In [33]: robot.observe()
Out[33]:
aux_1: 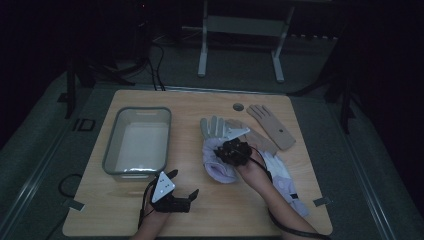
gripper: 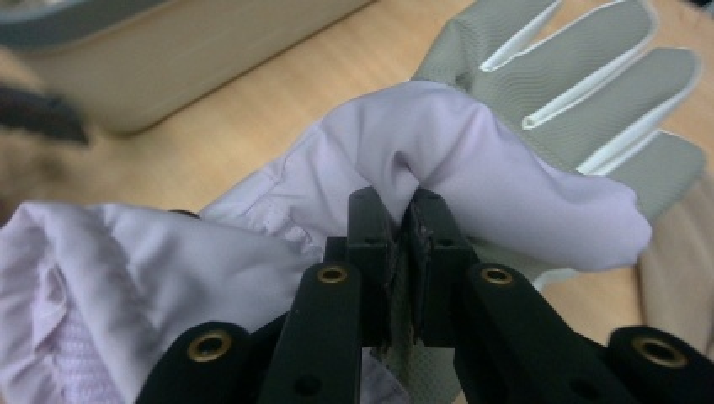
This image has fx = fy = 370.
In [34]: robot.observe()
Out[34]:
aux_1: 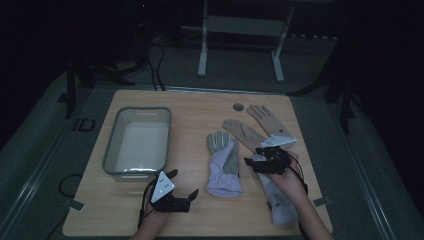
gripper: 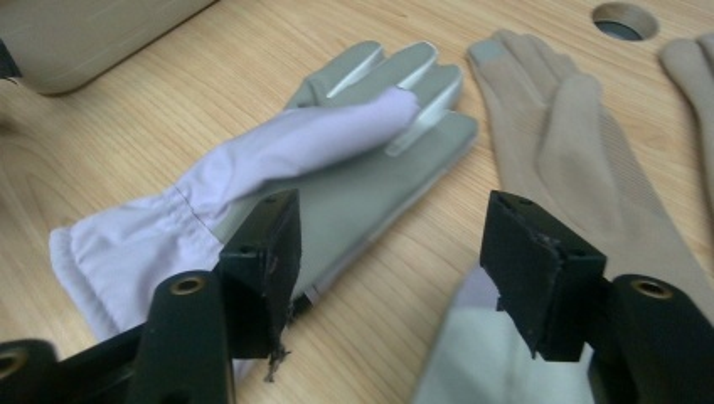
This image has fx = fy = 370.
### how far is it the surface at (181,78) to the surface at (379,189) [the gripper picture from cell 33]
16.9 centimetres.

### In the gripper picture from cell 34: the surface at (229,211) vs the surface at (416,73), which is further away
The surface at (416,73).

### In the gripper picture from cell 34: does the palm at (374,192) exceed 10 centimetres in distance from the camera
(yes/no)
Yes.

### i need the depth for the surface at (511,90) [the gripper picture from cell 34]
24.1 centimetres.

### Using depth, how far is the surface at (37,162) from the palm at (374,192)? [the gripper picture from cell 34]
22.6 centimetres.

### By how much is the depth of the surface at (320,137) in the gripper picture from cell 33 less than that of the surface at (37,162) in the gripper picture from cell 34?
10.4 centimetres.

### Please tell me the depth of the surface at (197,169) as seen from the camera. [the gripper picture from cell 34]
18.9 centimetres.

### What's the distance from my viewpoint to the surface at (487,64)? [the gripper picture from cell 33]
18.8 centimetres.

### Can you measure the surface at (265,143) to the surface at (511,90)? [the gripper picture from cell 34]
16.5 centimetres.

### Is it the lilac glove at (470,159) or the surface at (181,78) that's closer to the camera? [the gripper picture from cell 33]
The lilac glove at (470,159).

